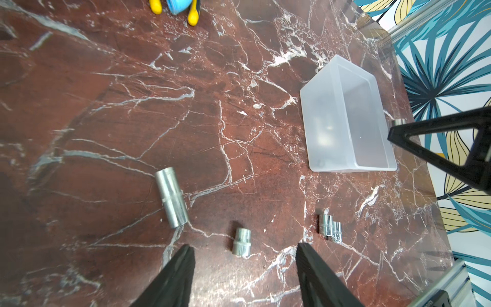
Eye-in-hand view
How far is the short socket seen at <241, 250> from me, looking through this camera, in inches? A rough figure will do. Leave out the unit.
7

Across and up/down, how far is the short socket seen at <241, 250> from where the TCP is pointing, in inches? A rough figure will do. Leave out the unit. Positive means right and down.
[0, 3]

